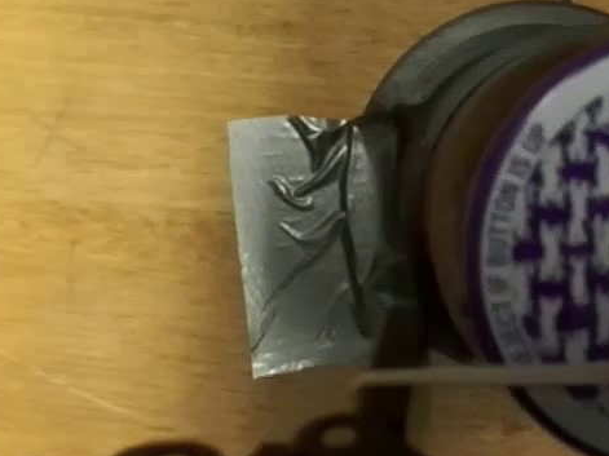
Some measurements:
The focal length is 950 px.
Query: which is deeper the surface at (44, 420) or the surface at (578, 65)
Result: the surface at (44, 420)
Query: Checking: how far is the surface at (493, 352) from the surface at (189, 45) in millimeters?
Result: about 157 millimetres
Query: Depth reading at the surface at (48, 291) in millimeters?
Result: about 268 millimetres
Query: In this picture, how far from the camera is the surface at (189, 45) in millimeters?
Result: about 259 millimetres
Query: Straight-line distance, the surface at (44, 420) to the surface at (48, 291) in millimeters?
Result: about 34 millimetres
Query: Does the surface at (107, 389) or the surface at (493, 352) sit farther from the camera?
Result: the surface at (107, 389)
Query: Kindly provide the distance between the surface at (107, 389) and the surface at (578, 65). [millimeters]
Result: about 183 millimetres
Query: So how far away from us is the surface at (172, 120) in this picture in millimeters?
Result: about 261 millimetres
